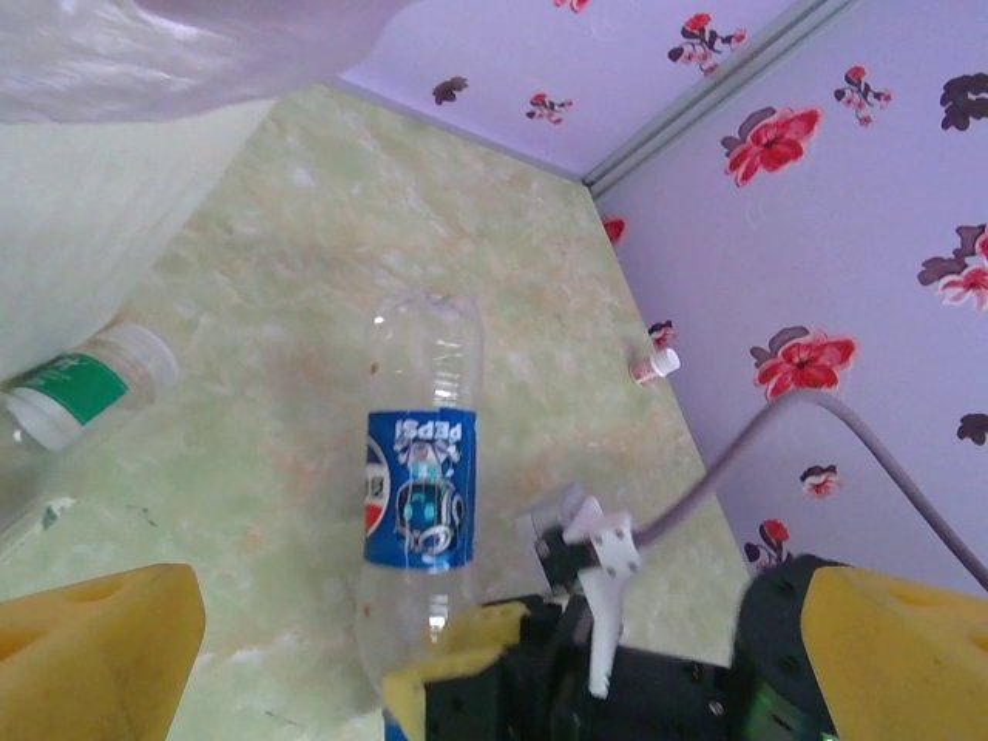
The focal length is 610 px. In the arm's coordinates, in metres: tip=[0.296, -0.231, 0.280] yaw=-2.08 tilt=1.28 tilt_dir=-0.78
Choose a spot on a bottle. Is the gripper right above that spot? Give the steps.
Bottle: at (426, 335)
Going straight down, the gripper lands at: (81, 724)
Offset right in the image: about 0.063 m
Offset up in the image: about 0.169 m
Image right, in the arm's axes = (cos(yaw), sin(yaw)) = (cos(-2.08), sin(-2.08)) = (-0.487, -0.873)
Image up, in the arm's axes = (-sin(yaw), cos(yaw)) = (0.873, -0.487)
Move = offset right * image right + offset up * image up = 0.063 * (-0.487, -0.873) + 0.169 * (0.873, -0.487) = (0.117, -0.137) m
Target = tip + move = (0.296, -0.231) + (0.117, -0.137) = (0.413, -0.368) m
Length of the move = sqrt(0.117^2 + (-0.137)^2) = 0.180 m
Lined up (within 0.02 m)? 0.180 >= 0.02, so no
